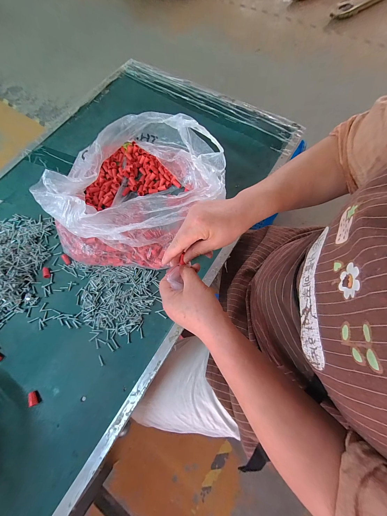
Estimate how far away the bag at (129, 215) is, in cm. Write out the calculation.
Edges: (63, 250), (217, 140)
Actual size ≈ 39.8 cm
Size in pixels = √((217 − 63)² + (250 − 140)²) = 189 px
Focal length ≈ 200 px
Distance = focal length × actual size / size in pixels = 200 × 39.8 / 189 = 42.1 cm
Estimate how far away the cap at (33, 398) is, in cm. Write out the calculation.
Edges: (34, 390), (34, 406)
Actual size ≈ 2.7 cm
Size in pixels = 406 − 390 = 16 px
Distance = focal length × actual size / size in pixels = 200 × 2.7 / 16 = 33.8 cm
